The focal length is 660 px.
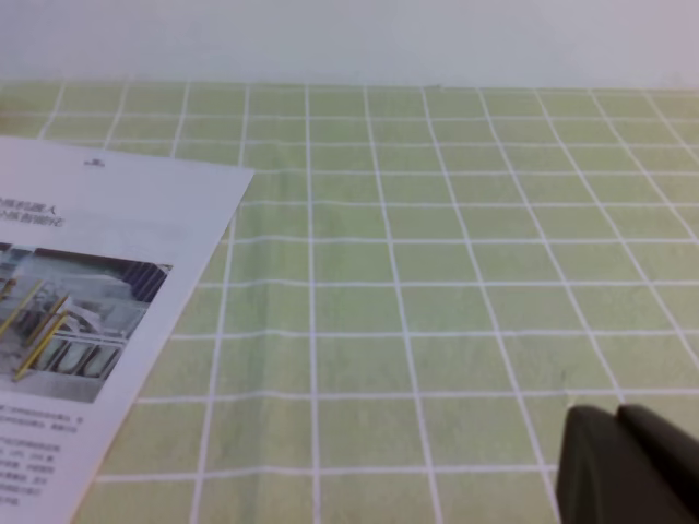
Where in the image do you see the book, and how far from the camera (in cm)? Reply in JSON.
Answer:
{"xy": [87, 316], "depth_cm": 33.9}

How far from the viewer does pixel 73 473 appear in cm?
27.2

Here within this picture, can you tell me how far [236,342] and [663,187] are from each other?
12.65 inches

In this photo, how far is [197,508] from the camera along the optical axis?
0.26 metres

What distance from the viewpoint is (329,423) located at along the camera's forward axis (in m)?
0.30

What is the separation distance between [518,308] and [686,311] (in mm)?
93

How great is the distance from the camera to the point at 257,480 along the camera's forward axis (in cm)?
27.4

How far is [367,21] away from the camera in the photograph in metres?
0.52

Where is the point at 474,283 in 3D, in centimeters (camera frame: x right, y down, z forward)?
(7.7, 0.1, 37.6)

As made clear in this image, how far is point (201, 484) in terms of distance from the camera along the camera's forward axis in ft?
0.89

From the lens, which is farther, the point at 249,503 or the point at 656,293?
the point at 656,293

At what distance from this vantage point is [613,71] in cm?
56.9

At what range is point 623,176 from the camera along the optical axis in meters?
0.47

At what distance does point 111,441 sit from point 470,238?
236 millimetres

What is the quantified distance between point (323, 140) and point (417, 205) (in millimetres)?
100

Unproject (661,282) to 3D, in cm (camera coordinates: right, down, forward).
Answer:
(18.6, 0.0, 38.6)

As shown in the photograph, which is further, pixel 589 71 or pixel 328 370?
pixel 589 71

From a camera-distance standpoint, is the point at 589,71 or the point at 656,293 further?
the point at 589,71
